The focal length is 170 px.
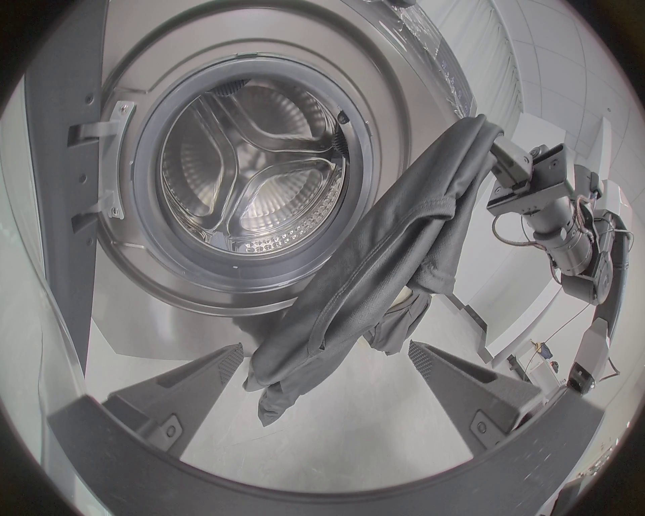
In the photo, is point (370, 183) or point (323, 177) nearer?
point (370, 183)

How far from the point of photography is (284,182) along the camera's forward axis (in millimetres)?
485

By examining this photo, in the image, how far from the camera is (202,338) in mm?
306

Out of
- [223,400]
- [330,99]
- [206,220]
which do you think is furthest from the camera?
[206,220]

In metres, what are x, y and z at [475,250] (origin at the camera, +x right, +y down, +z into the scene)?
(1.887, -0.093, 1.717)

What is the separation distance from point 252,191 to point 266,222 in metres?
0.118

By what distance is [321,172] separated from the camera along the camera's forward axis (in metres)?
0.517

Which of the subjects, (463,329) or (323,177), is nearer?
(323,177)

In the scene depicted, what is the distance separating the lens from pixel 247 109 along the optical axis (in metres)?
0.313

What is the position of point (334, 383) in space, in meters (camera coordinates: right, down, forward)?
(0.043, 0.422, 0.508)

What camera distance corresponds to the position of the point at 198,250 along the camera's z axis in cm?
25.8

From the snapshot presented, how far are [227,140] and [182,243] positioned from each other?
27.6 cm

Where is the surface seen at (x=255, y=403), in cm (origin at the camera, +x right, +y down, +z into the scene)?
(-17.5, 38.1, 35.5)

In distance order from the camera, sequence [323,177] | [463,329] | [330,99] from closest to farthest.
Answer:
[330,99] → [323,177] → [463,329]

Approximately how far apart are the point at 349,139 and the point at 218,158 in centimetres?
34.1

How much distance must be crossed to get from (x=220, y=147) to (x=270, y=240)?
0.300 meters

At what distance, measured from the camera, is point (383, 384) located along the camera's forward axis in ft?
1.879

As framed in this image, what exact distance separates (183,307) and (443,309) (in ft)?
6.721

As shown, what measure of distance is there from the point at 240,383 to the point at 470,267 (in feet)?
8.220

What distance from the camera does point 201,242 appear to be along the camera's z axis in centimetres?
26.9

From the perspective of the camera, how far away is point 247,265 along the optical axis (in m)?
0.314

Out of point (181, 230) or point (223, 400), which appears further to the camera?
point (223, 400)

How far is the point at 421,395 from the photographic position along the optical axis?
1.920ft
